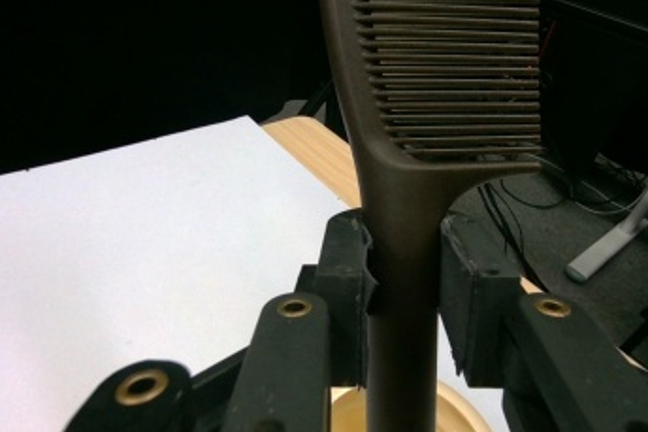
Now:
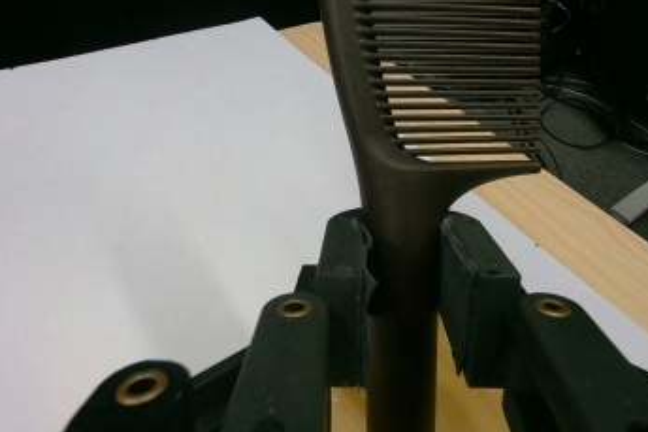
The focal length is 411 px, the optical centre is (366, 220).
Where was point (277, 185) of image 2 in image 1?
[266, 280]
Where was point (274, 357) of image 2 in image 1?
on the gripper
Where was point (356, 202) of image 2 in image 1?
hidden
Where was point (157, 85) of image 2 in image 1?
[157, 184]
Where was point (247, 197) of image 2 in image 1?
[240, 291]
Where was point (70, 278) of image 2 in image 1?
[85, 373]
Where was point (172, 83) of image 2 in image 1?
[170, 182]
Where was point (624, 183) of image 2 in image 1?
[579, 241]
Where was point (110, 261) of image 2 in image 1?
[120, 355]
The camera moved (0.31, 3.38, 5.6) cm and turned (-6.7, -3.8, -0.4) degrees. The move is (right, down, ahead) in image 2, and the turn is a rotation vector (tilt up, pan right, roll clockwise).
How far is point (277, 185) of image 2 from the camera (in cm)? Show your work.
Match in image 1: (266, 280)
Lens distortion: small
Without the rotation = (266, 280) rotated by (6.7, 3.8, 0.4) degrees = (295, 230)
Shift in y = 230 - 185 = 45 px
Pixels from centre = 230 - 220 = 10 px
Depth = (focal length · move down - pixels from centre · move ahead) / shift = (411 · 3.38 - 10 · 5.6) / 45 = (1389.18 - 56) / 45 = 1333.18 / 45 = 29.6 cm
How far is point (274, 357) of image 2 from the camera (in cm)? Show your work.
Match in image 1: it moves with the camera, so can't triangulate
Depth ≈ 5.9 cm
